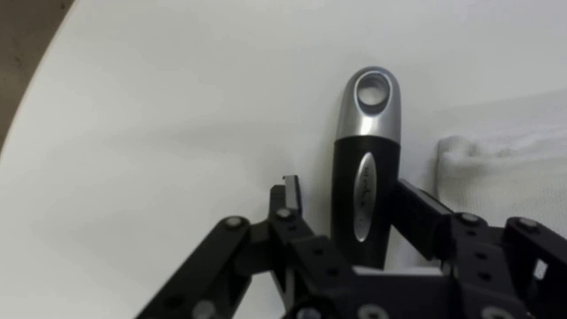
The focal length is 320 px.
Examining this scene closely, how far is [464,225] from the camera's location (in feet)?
0.379

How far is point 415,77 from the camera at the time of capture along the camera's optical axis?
0.164 m

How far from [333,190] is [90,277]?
156 mm

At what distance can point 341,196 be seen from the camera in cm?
15.2

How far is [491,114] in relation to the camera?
0.532 feet

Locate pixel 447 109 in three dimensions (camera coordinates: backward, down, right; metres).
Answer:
(-0.164, -0.025, 0.083)

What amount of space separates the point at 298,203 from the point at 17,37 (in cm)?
134.4

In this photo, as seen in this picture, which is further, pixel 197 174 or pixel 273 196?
pixel 197 174

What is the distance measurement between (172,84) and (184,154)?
0.038 metres

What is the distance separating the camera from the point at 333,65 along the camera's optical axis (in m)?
0.168

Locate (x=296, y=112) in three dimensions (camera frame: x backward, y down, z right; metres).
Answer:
(-0.173, -0.025, 0.007)

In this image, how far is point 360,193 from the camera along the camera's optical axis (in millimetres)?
149

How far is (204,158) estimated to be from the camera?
181 millimetres

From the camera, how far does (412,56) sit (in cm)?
16.3

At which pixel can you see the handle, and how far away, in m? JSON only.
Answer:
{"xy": [367, 145], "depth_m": 0.148}

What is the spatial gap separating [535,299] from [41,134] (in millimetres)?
243

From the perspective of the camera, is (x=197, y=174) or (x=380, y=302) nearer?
(x=380, y=302)

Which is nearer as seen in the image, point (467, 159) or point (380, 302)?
point (380, 302)
